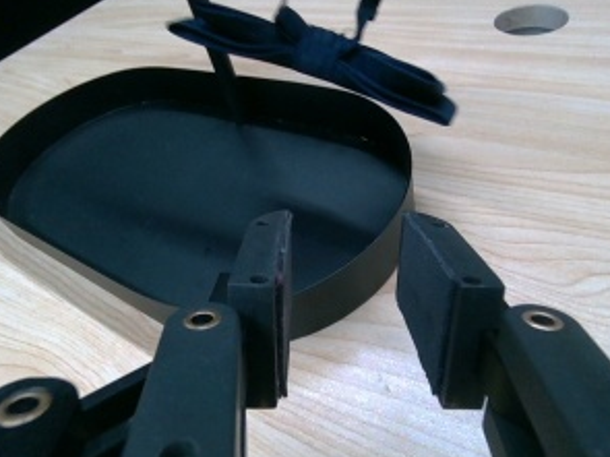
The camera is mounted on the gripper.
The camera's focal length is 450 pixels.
the surface at (342,48) distance from viewpoint - 7.2 inches
the tray wall at pixel (342,286) distance from viewpoint - 6.9 inches
the surface at (422,273) distance from viewpoint - 3.5 inches
the surface at (309,48) distance from viewpoint - 7.5 inches
the surface at (464,455) distance from viewpoint - 5.7 inches
